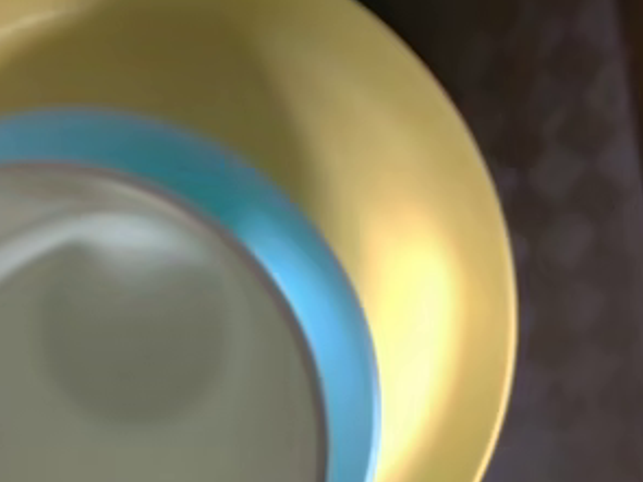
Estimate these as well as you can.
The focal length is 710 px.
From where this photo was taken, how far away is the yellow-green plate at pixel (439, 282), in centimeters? 17.7 cm.
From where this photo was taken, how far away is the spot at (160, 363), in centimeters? 17.2 cm.
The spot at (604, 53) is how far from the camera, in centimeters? 19.0 cm.
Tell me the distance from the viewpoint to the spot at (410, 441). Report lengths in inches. 7.1 in.
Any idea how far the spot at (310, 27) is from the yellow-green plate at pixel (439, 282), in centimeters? 6.8 cm.
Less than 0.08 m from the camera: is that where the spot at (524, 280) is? Nope.
